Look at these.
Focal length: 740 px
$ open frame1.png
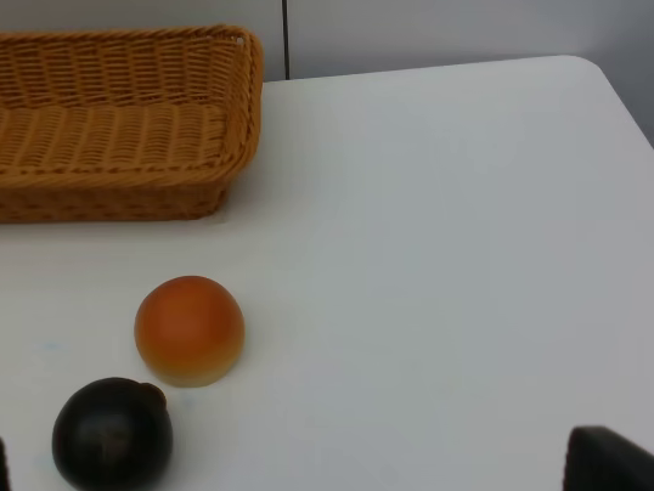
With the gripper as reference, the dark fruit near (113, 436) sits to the left.
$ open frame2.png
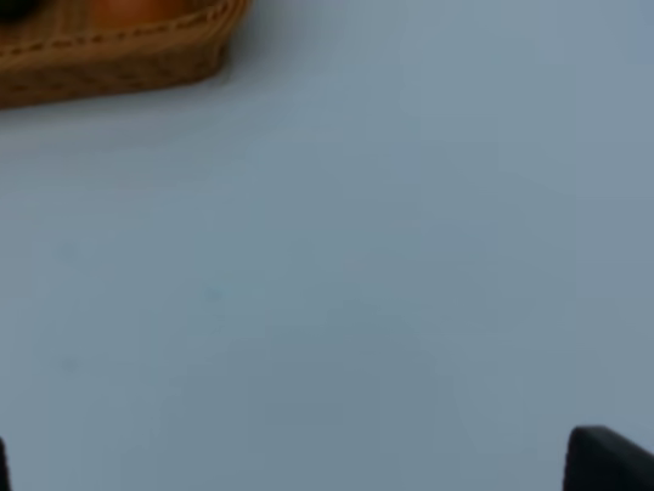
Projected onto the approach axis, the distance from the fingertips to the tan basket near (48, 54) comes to 0.359 meters.
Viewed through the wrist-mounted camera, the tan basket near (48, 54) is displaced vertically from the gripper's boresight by 0.027 meters up.
